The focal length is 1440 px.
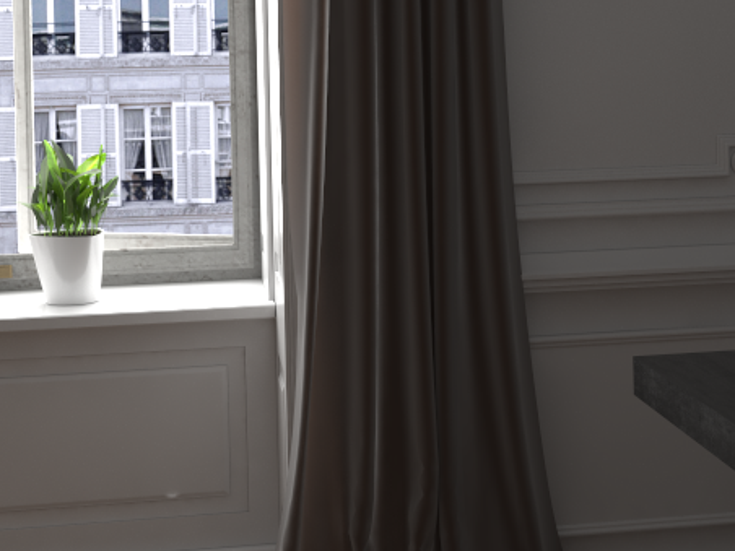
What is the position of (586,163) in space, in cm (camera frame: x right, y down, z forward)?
(45, -23, 293)

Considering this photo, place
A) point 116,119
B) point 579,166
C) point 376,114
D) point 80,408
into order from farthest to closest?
point 116,119 > point 80,408 > point 579,166 > point 376,114

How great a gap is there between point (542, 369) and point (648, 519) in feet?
1.26

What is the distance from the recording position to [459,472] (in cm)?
283

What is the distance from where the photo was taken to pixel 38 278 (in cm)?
350

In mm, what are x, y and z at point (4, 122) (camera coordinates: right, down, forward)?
(-1563, -658, 6226)

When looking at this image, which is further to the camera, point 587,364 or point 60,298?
point 60,298

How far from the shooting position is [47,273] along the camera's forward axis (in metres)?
3.26

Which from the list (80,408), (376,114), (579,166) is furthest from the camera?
(80,408)

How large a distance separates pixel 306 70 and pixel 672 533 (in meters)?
1.23

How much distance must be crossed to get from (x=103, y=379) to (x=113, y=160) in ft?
10.6

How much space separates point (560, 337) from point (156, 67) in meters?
3.70

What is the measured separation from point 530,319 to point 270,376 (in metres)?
0.64

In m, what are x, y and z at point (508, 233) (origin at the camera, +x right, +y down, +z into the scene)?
(0.28, -0.08, 2.85)

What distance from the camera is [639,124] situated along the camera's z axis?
9.64 feet

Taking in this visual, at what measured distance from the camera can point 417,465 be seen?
2808mm

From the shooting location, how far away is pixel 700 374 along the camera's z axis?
84.1 inches

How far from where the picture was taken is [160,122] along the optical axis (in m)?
6.31

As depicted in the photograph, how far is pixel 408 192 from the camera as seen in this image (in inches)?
107

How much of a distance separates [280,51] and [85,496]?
3.62 ft

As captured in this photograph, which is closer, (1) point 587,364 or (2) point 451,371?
(2) point 451,371

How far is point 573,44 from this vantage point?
9.50 feet

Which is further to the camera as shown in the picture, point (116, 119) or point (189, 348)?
point (116, 119)
